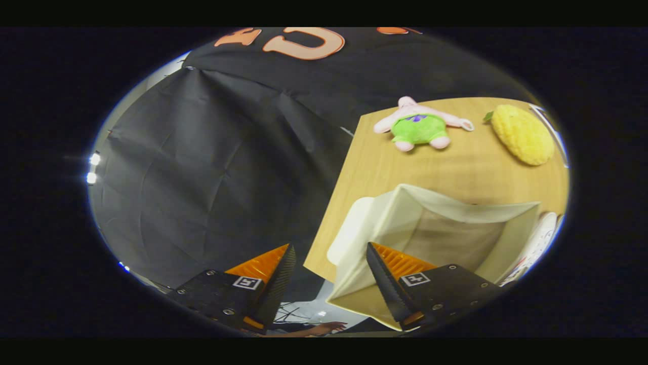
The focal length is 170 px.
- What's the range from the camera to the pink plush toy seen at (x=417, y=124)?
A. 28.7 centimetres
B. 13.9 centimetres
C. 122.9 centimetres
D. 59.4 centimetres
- A
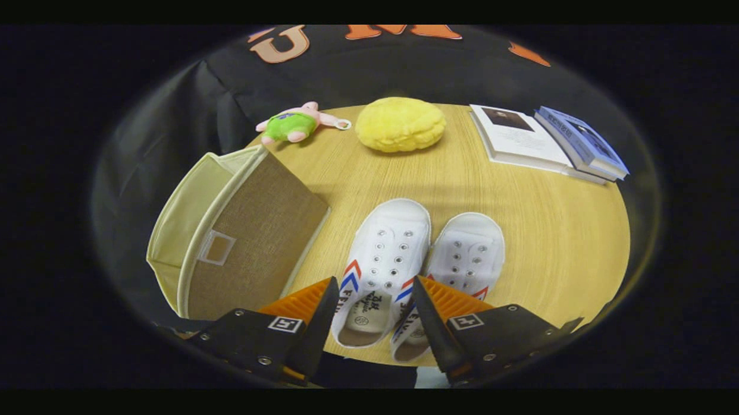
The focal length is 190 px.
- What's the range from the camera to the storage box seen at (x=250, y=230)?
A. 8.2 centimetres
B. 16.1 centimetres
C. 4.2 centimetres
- B
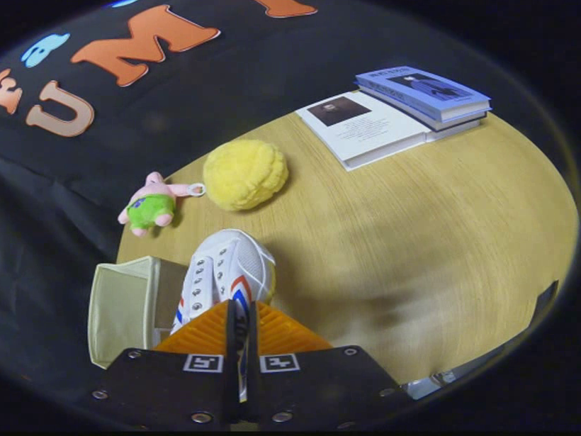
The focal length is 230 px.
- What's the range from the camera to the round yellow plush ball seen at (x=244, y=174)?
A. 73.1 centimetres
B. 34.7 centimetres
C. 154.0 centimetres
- B
